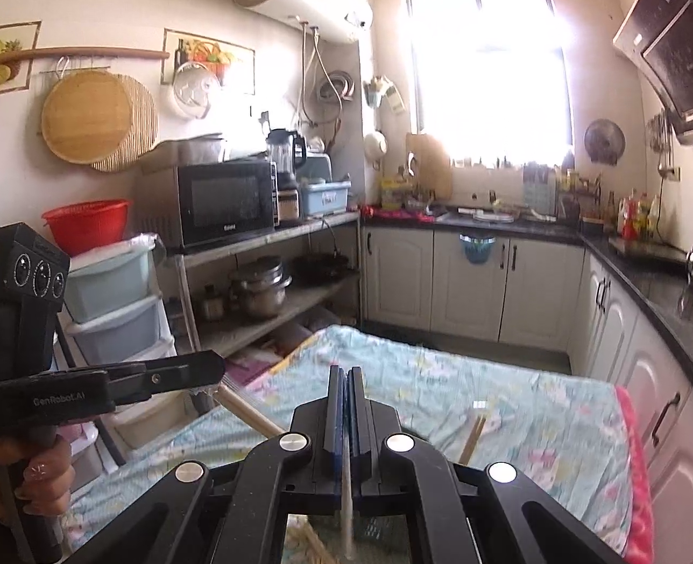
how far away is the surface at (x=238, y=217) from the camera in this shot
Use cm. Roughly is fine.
107 cm.
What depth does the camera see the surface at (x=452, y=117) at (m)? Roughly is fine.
2.00 m.
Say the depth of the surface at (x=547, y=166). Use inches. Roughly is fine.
67 in.
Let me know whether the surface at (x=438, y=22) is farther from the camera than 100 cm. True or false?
True.
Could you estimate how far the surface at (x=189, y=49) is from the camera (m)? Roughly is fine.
1.08 m.
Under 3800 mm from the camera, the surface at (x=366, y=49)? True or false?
True.
